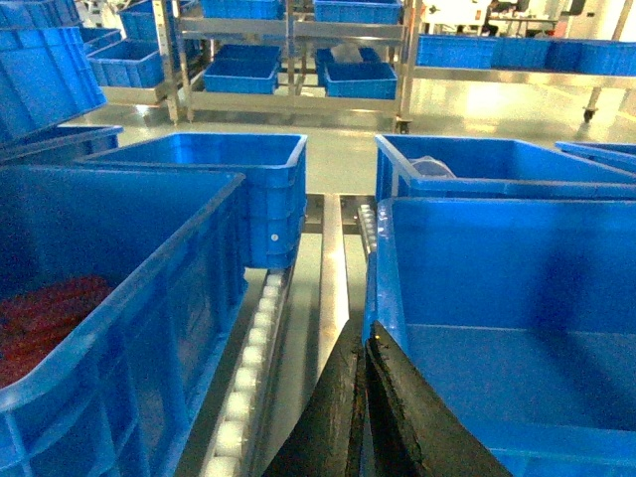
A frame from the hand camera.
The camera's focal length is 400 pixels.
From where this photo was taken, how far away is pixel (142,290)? 24.1 cm
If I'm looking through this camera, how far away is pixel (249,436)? 35.3 cm
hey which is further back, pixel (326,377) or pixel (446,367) pixel (446,367)
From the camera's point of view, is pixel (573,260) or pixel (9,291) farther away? pixel (9,291)
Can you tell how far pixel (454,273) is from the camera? 46.3 cm
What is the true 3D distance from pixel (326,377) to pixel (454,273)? 41.3 cm
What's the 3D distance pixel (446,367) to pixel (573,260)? 18.8 cm
